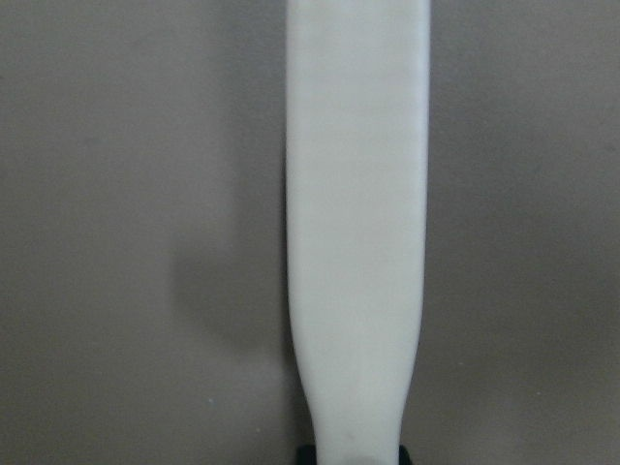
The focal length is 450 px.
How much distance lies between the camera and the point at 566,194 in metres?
0.20

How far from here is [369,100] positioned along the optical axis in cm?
11.2

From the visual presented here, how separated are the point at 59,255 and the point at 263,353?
0.340 feet

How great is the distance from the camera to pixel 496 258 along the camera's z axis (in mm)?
197

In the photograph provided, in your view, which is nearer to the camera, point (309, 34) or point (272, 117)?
point (309, 34)

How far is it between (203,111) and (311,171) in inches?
4.08

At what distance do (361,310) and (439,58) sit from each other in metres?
0.13

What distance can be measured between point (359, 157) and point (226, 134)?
0.10 m

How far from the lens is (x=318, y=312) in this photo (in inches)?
4.62

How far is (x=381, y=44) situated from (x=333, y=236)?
1.94 inches

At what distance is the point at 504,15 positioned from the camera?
0.19m

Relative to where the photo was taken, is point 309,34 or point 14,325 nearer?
point 309,34

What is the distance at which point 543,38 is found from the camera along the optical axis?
0.19 m

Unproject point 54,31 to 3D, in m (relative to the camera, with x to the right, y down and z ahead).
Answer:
(-0.115, -0.089, 0.199)

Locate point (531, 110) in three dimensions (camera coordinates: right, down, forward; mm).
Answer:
(95, -52, 193)

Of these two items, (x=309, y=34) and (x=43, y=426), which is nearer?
(x=309, y=34)

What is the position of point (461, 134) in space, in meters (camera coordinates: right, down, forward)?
(0.065, -0.042, 0.195)

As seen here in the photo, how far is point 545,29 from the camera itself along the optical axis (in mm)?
191

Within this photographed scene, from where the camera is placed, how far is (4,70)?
0.20 metres

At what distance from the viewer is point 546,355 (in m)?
0.20

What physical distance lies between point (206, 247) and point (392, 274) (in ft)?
0.36
